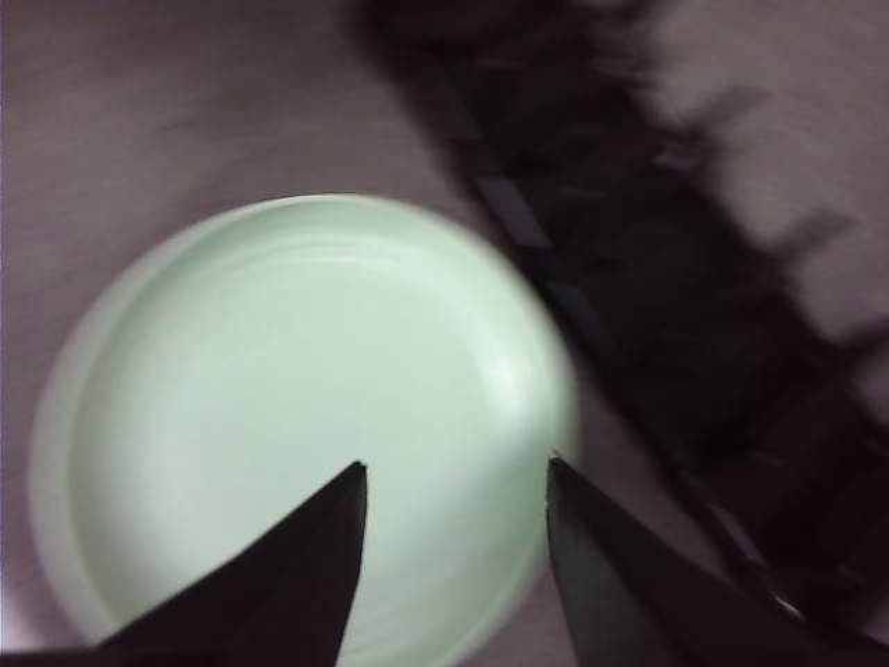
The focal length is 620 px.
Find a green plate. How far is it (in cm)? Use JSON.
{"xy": [300, 336], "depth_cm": 28.5}
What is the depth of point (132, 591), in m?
0.252
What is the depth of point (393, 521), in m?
0.280
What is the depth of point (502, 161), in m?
0.307
